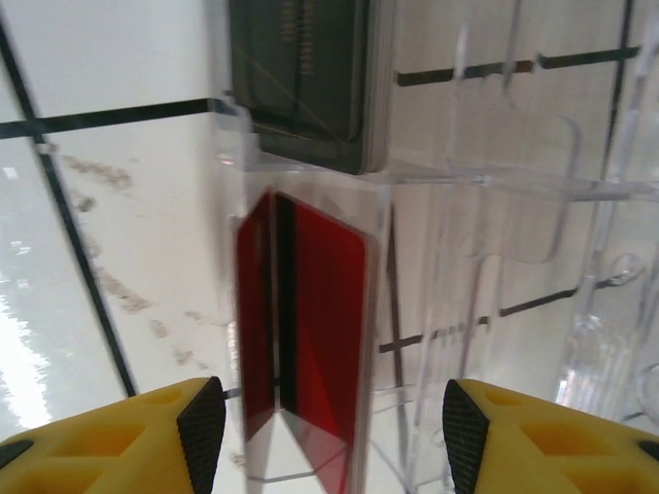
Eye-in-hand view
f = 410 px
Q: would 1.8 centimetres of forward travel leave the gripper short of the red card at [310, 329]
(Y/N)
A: Y.
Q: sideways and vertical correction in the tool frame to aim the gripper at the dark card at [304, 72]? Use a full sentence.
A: The alignment correction needed for the dark card at [304, 72] in the gripper frame is 7 millimetres left and 68 millimetres up.
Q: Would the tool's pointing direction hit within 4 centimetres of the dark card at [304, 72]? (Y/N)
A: N.
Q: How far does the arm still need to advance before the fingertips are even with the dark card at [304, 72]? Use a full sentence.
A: Along the tool axis, the dark card at [304, 72] sits beyond the tool tip by 25 millimetres.
